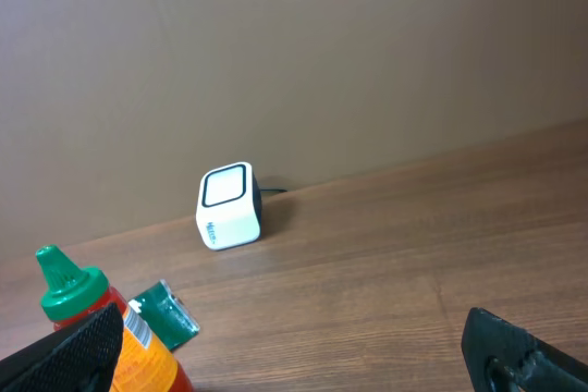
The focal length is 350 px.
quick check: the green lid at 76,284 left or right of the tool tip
left
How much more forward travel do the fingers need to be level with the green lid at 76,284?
about 99mm
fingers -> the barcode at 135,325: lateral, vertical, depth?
left: 109mm, down: 110mm and forward: 110mm
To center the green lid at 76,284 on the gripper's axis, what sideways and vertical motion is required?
left: 133mm and down: 68mm
